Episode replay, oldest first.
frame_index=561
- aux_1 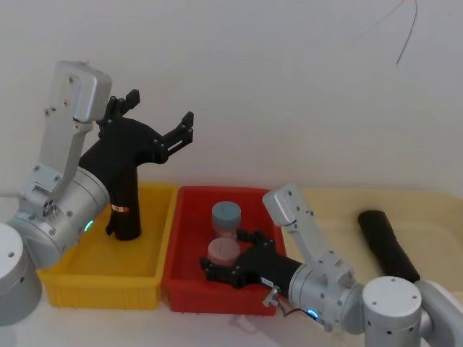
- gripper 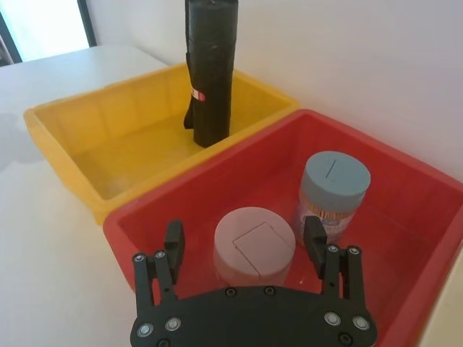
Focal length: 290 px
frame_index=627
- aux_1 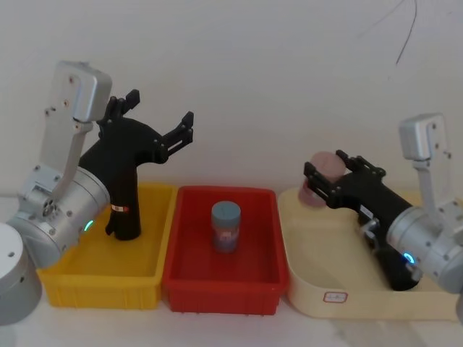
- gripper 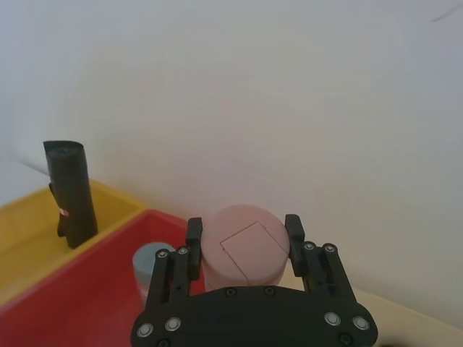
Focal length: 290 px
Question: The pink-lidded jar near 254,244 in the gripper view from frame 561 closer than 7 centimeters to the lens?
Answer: Nope

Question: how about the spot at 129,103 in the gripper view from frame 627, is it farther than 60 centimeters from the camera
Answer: Nope

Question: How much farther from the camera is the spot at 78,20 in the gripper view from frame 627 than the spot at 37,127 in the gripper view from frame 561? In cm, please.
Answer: 15.4 centimeters

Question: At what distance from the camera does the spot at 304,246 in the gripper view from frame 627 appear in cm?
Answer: About 15.2 centimeters

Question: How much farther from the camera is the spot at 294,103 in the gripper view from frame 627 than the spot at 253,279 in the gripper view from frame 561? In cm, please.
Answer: 14.7 centimeters

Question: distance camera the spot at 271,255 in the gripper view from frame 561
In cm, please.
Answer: About 15.5 centimeters

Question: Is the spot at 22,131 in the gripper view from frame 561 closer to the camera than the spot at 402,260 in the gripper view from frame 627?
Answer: Nope

